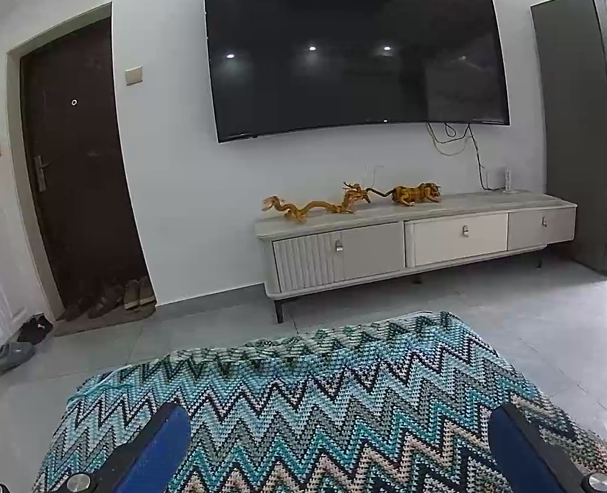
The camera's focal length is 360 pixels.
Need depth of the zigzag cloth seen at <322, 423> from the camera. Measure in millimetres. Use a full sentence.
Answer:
The zigzag cloth seen at <322, 423> lies at roughly 340mm from the camera.
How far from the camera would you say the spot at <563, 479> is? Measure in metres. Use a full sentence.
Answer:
The spot at <563, 479> has a depth from the camera of 0.053m.
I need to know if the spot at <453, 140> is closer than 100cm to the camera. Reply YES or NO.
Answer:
NO
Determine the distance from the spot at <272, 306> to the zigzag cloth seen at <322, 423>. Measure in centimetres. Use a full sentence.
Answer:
In the real scene, the spot at <272, 306> and the zigzag cloth seen at <322, 423> are separated by 142.7cm, point to point.
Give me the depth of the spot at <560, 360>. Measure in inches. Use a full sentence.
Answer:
The z-distance from the camera to the spot at <560, 360> is 38.3in.
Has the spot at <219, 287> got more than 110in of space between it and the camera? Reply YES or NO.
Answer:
NO
